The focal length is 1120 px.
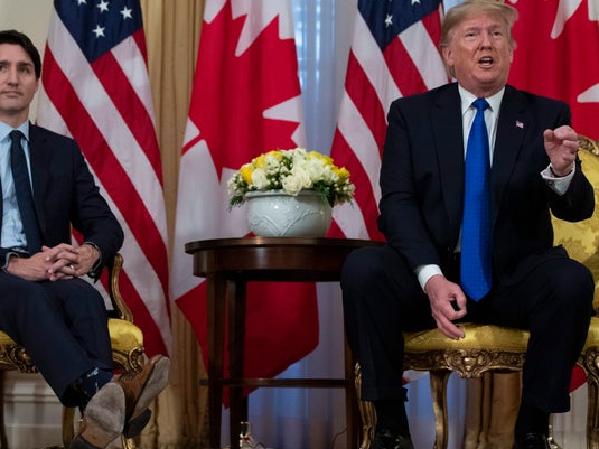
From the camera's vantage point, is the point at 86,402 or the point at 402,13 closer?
the point at 86,402

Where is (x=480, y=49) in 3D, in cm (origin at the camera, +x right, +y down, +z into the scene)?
(58, -56, 359)

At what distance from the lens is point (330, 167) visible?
4.28m

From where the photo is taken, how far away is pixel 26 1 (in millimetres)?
5459

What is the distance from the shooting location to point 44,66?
4.99 metres

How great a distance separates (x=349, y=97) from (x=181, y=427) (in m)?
1.68

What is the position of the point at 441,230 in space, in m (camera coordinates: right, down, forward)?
(0.44, 0.02, 3.45)

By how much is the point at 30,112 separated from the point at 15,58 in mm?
1372

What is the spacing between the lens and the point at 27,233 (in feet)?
12.6

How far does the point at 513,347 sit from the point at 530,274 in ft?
0.83

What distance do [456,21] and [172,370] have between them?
2.27 m

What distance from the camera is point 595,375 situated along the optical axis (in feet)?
11.5

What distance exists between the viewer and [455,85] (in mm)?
3707

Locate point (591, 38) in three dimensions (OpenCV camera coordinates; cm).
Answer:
(125, -79, 482)

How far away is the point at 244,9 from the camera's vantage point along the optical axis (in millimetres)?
5040

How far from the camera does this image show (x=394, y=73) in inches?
196

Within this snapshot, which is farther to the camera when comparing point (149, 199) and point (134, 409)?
point (149, 199)

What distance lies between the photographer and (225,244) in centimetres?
426

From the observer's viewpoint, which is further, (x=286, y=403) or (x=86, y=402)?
(x=286, y=403)

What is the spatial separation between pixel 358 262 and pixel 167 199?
2136 mm

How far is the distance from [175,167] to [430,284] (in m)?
2.37
